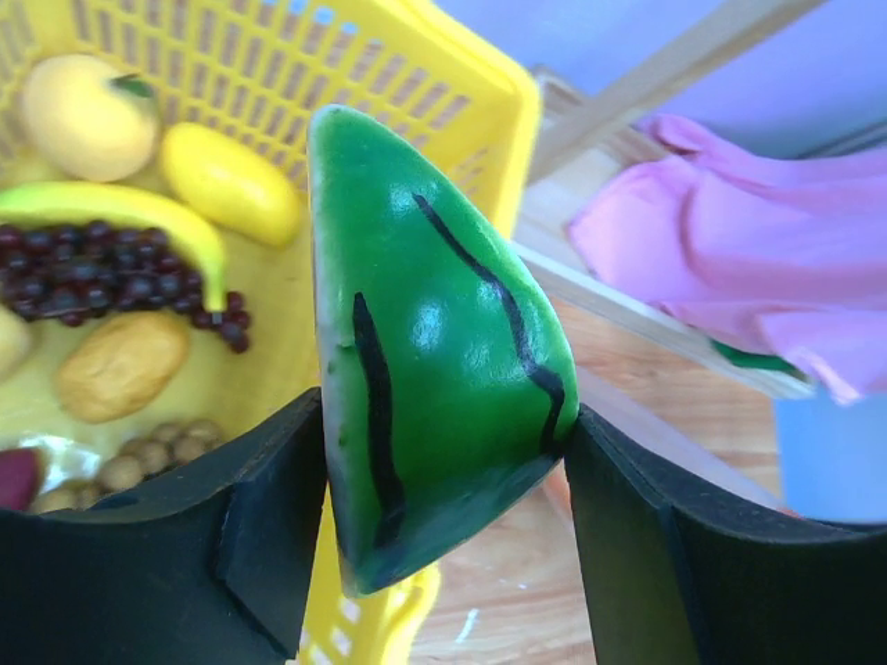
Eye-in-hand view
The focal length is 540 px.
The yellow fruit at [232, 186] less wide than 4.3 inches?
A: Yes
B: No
A: Yes
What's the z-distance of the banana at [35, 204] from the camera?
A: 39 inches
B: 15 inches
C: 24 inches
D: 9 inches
B: 15 inches
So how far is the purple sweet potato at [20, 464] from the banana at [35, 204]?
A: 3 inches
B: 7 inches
B: 7 inches
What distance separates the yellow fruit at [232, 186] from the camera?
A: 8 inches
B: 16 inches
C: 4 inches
B: 16 inches
